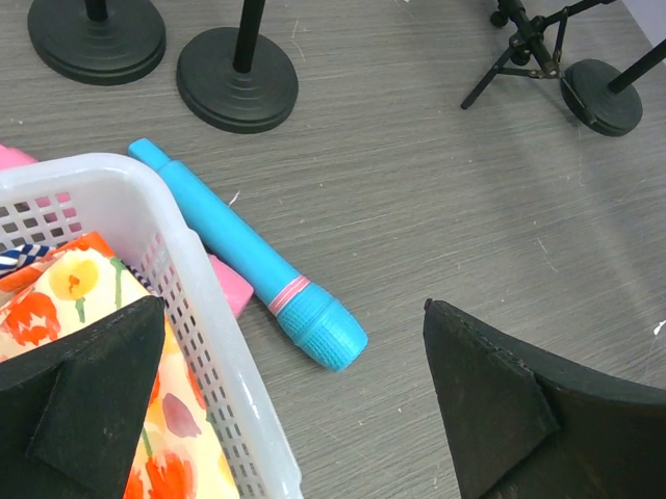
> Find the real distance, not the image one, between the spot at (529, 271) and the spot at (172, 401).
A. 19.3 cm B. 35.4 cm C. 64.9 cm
B.
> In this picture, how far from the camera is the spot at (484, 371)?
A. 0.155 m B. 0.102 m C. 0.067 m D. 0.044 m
B.
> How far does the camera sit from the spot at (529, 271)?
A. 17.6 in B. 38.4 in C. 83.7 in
A.
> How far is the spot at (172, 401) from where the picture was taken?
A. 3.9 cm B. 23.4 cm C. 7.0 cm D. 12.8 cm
B.
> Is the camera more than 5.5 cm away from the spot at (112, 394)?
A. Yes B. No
A.
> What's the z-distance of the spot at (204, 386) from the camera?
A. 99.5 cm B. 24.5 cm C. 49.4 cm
B.
